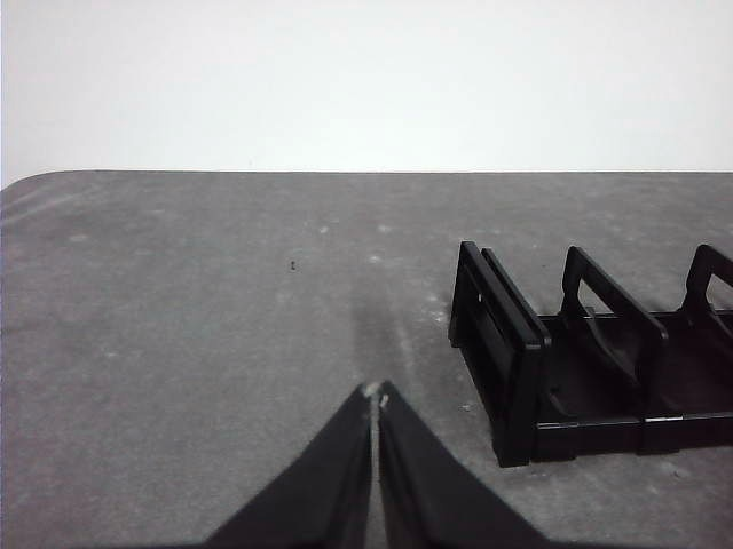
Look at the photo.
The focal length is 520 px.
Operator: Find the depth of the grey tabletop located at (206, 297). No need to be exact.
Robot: 421 mm
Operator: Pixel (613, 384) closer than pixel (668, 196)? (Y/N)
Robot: Y
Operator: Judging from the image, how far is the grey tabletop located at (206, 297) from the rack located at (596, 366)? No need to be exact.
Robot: 294 mm
